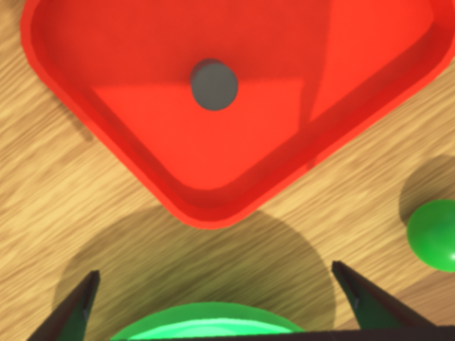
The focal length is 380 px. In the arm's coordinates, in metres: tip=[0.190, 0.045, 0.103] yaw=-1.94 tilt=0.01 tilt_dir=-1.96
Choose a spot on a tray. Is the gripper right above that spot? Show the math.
Tray: pixel (280, 69)
Going straight down, the gripper lands at: (208, 224)
Offset right in the image ≈ 0.041 m
Offset up in the image ≈ 0.083 m
Image right, in the arm's axes = (cos(yaw), sin(yaw)) = (cos(-1.94), sin(-1.94)) = (-0.361, -0.933)
Image up, in the arm's axes = (-sin(yaw), cos(yaw)) = (0.933, -0.361)
Move = offset right × image right + offset up × image up = 0.041 × (-0.361, -0.933) + 0.083 × (0.933, -0.361) = (0.063, -0.068) m
Goal = tip + move = (0.190, 0.045) + (0.063, -0.068) = (0.253, -0.023) m
Distance to move = √(0.063² + (-0.068)²) = 0.093 m
Lined up (within 0.02 m)? 0.093 ≥ 0.02, so no
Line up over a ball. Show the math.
Ball: pixel (449, 235)
Going straight down, the gripper lands at: (208, 224)
Offset right in the image ≈ 0.131 m
Offset up in the image ≈ -0.004 m
Image right, in the arm's axes = (cos(yaw), sin(yaw)) = (cos(-1.94), sin(-1.94)) = (-0.361, -0.933)
Image up, in the arm's axes = (-sin(yaw), cos(yaw)) = (0.933, -0.361)
Move = offset right × image right + offset up × image up = 0.131 × (-0.361, -0.933) + (-0.004) × (0.933, -0.361) = (-0.051, -0.121) m
Goal = tip + move = (0.190, 0.045) + (-0.051, -0.121) = (0.139, -0.076) m
Distance to move = √((-0.051)² + (-0.121)²) = 0.131 m
Lined up already (within 0.02 m)? 0.131 ≥ 0.02, so no
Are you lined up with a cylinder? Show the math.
Cylinder: pixel (213, 84)
Going straight down, the gripper lands at: (208, 224)
Offset right in the image ≈ 0.002 m
Offset up in the image ≈ 0.081 m
Image right, in the arm's axes = (cos(yaw), sin(yaw)) = (cos(-1.94), sin(-1.94)) = (-0.361, -0.933)
Image up, in the arm's axes = (-sin(yaw), cos(yaw)) = (0.933, -0.361)
Move = offset right × image right + offset up × image up = 0.002 × (-0.361, -0.933) + 0.081 × (0.933, -0.361) = (0.075, -0.031) m
Goal = tip + move = (0.190, 0.045) + (0.075, -0.031) = (0.265, 0.014) m
Distance to move = √(0.075² + (-0.031)²) = 0.081 m
Lined up (within 0.02 m)? 0.081 ≥ 0.02, so no
